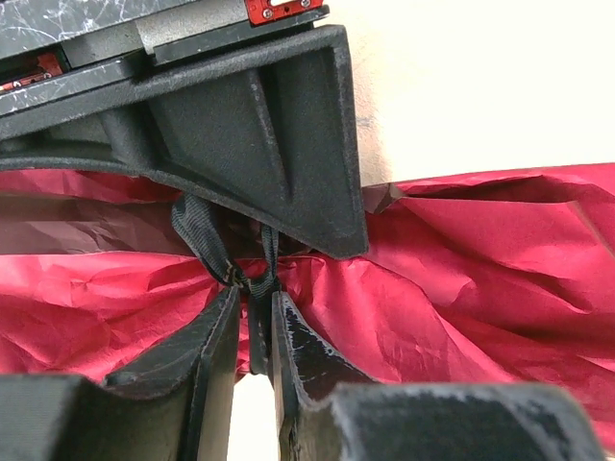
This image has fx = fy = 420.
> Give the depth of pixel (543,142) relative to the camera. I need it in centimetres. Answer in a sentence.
It's 17.6 centimetres away.
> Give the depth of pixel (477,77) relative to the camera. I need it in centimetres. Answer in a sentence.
It's 18.5 centimetres away.
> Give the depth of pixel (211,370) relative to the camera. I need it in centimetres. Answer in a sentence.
It's 8.1 centimetres away.
